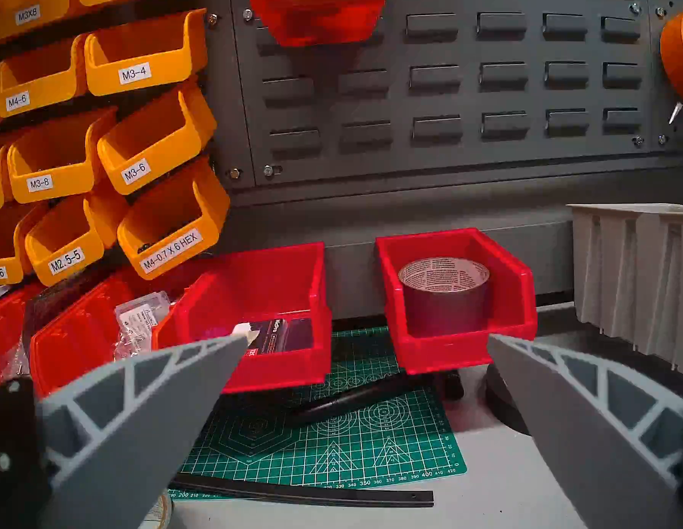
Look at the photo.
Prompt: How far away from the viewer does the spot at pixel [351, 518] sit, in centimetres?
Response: 26 centimeters.

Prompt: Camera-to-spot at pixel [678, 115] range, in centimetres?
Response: 36 centimeters.

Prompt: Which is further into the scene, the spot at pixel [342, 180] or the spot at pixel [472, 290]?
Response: The spot at pixel [342, 180].

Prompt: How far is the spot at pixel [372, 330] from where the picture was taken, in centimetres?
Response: 51 centimeters.

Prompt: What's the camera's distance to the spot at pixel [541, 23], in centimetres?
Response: 33 centimeters.

